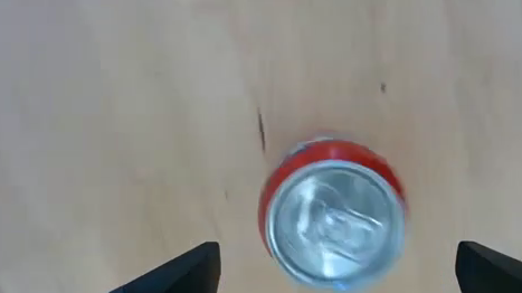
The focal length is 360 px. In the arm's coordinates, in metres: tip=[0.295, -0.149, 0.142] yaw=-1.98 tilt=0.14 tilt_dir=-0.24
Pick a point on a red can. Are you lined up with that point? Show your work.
Red can: at (332, 213)
Spot straight below the gripper: (329, 226)
Gap right in the picture ≈ 0.001 m
Gap up in the picture ≈ 0.005 m
Picture right, in the arm's axes = (cos(yaw), sin(yaw)) = (cos(-1.98), sin(-1.98)) = (-0.398, -0.917)
Picture up, in the arm's axes = (-sin(yaw), cos(yaw)) = (0.917, -0.398)
Move = gap right · picture right + gap up · picture up = 0.001 · (-0.398, -0.917) + 0.005 · (0.917, -0.398) = (0.004, -0.003) m
Goal = tip + move = (0.295, -0.149) + (0.004, -0.003) = (0.299, -0.152) m
Length of the move = √(0.004² + (-0.003)²) = 0.005 m
Lined up (within 0.02 m)? 0.005 < 0.02, so yes
